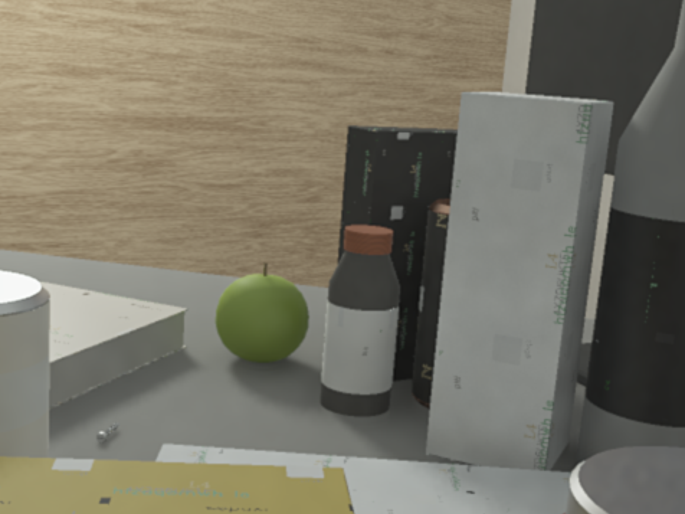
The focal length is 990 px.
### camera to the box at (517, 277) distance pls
approximately 53.0 cm

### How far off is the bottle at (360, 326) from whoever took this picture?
approximately 60.8 cm

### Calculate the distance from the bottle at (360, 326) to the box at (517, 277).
approximately 11.8 cm

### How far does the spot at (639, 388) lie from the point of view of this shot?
approximately 52.8 cm

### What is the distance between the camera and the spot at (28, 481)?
approximately 32.9 cm

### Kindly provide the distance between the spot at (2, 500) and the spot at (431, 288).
approximately 36.2 cm

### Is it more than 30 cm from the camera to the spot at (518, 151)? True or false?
true

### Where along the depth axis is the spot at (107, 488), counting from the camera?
approximately 32.8 cm

